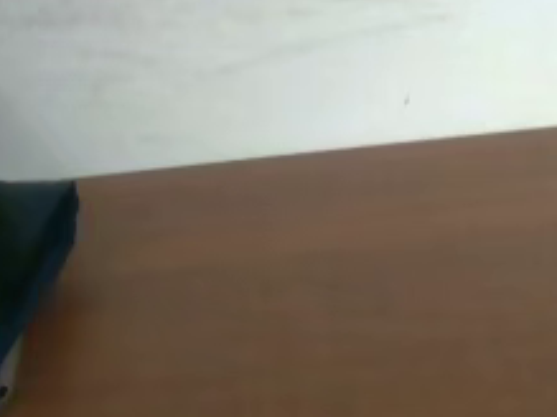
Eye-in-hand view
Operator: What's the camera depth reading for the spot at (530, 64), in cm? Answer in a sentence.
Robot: I'd estimate 61.0 cm.
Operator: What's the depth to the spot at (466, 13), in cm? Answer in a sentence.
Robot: It's roughly 59.1 cm from the lens.
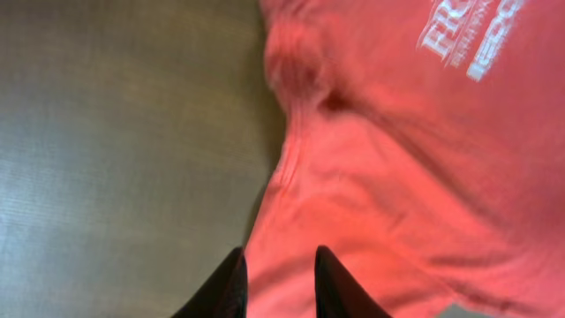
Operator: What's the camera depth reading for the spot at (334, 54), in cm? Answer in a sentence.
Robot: I'd estimate 20.6 cm.
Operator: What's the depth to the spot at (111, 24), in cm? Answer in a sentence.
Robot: It's roughly 18.0 cm from the lens.
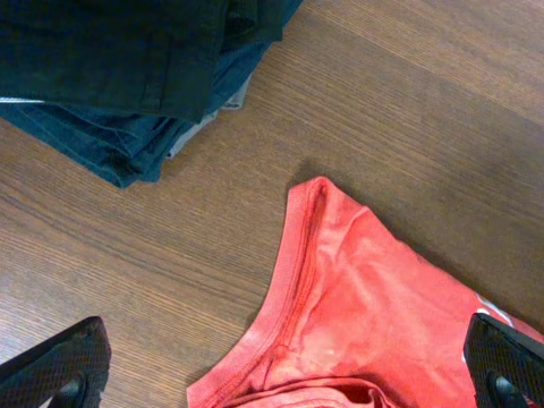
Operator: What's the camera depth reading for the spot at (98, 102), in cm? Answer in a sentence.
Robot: I'd estimate 25.2 cm.
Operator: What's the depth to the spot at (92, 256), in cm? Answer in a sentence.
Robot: It's roughly 29.4 cm from the lens.
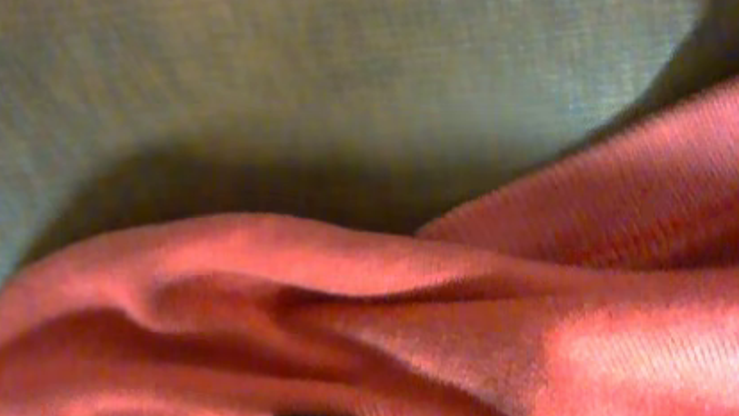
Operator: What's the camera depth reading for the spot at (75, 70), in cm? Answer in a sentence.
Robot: I'd estimate 8.1 cm.
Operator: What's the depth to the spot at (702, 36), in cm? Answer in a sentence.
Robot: It's roughly 9.3 cm from the lens.
